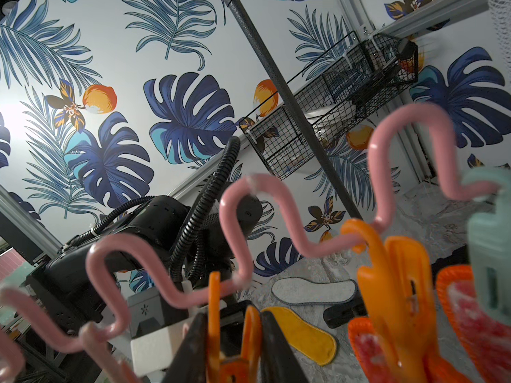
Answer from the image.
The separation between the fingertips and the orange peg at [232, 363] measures 2 cm.
